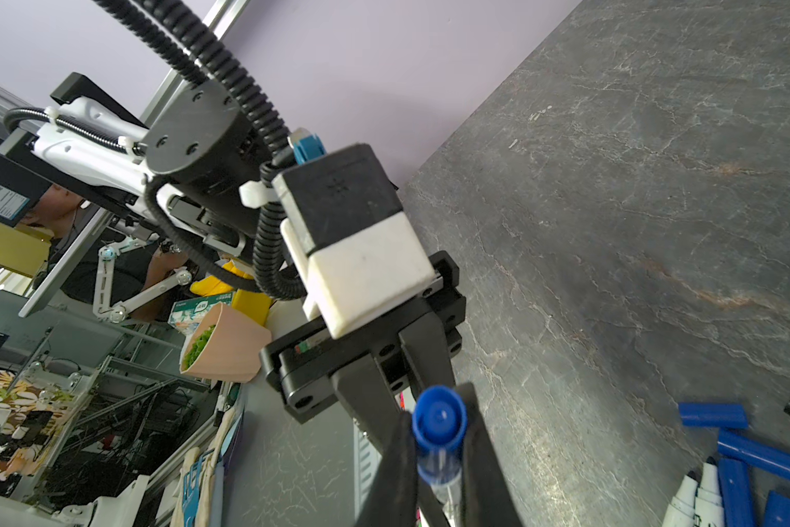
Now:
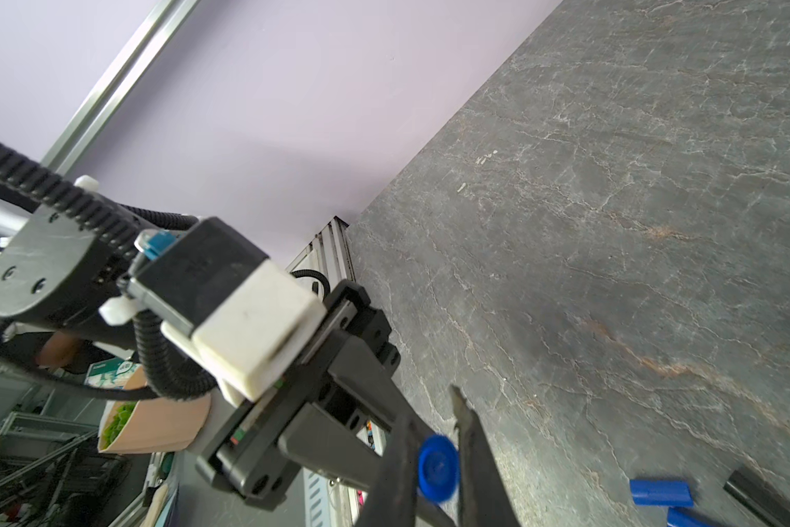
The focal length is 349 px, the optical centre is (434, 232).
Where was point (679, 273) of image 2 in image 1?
[748, 207]
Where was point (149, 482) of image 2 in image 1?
[219, 408]
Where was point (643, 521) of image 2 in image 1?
[690, 443]
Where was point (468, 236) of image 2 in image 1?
[518, 187]
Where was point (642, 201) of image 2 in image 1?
[709, 140]
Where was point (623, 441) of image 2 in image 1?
[674, 370]
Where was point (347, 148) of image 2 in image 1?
[401, 110]
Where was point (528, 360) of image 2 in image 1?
[575, 298]
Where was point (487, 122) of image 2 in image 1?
[543, 79]
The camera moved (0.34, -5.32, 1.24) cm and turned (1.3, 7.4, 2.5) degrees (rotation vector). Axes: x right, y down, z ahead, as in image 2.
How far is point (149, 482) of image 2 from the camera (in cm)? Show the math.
Match in image 1: (219, 408)
Lens distortion: small, but non-square pixels can throw off triangulation
Depth ≈ 64.5 cm
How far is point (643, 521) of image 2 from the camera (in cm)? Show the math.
Match in image 1: (690, 443)
Lens distortion: small, but non-square pixels can throw off triangulation
Depth ≈ 23.5 cm
